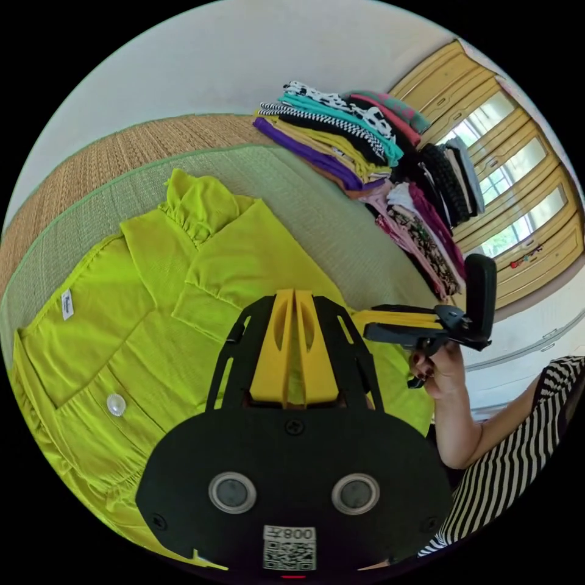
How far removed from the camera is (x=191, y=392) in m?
0.123

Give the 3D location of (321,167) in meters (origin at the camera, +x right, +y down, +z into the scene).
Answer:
(0.066, -0.312, 0.339)

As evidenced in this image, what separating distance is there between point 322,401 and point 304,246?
221 mm

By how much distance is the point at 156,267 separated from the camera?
0.421 ft

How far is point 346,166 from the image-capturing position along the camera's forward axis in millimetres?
318

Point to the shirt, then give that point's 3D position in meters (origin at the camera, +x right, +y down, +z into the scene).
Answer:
(158,304), at (-0.128, 0.007, 0.132)

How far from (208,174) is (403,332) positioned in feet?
1.157

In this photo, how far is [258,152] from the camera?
29.1cm

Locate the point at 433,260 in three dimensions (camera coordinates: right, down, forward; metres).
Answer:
(0.410, -0.109, 0.398)

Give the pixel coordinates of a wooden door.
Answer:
[518,201]

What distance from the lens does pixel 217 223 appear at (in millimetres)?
165

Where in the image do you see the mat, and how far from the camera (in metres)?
[341, 225], 0.317 metres

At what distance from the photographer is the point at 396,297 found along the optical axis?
1.061 ft

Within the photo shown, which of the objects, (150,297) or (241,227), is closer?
(150,297)

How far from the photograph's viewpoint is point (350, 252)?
296 millimetres

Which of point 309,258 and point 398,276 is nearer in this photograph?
point 309,258

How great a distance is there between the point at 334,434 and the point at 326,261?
24.0 cm

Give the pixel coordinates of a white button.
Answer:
(116, 404)

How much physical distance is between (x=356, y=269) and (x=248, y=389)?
0.902 feet

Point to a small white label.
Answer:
[67,303]

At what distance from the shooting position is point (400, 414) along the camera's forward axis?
21.2 centimetres
